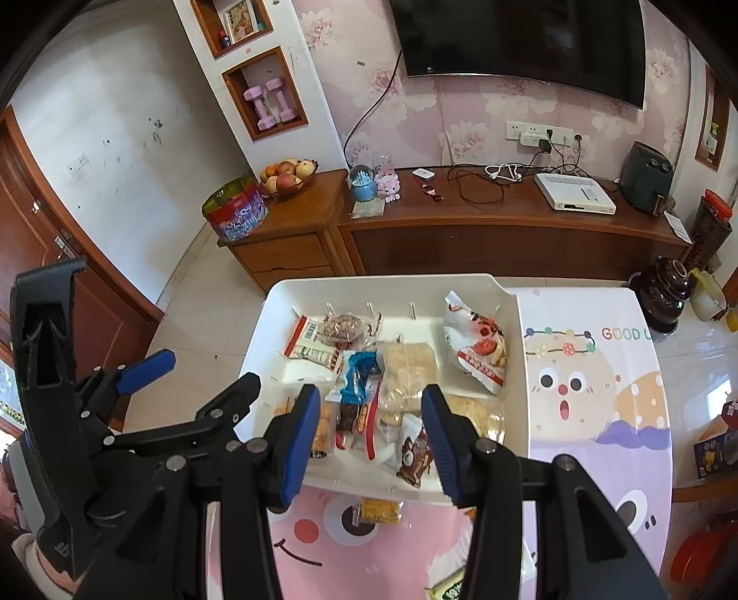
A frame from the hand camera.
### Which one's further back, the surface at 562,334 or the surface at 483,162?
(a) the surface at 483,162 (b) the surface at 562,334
a

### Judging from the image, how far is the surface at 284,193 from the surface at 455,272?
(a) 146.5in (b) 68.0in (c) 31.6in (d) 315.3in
c

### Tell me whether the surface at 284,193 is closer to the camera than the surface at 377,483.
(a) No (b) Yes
a

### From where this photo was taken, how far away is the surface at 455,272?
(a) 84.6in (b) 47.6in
b

